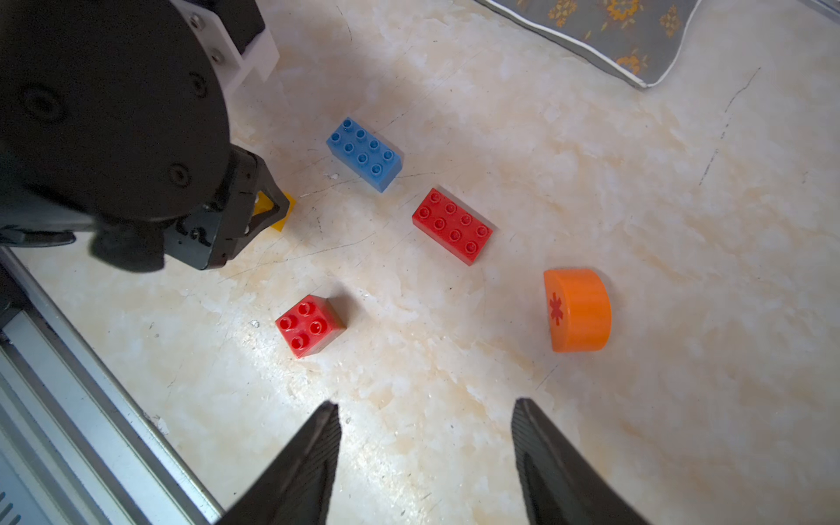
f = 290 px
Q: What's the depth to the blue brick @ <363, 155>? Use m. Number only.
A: 0.264
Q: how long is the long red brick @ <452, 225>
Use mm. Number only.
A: 65
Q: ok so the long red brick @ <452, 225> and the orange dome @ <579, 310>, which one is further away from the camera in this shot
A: long red brick
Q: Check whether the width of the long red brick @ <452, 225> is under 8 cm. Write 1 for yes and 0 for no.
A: 1
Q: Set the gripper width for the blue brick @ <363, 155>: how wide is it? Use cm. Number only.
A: 3.6
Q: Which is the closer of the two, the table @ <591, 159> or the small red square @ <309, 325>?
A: small red square
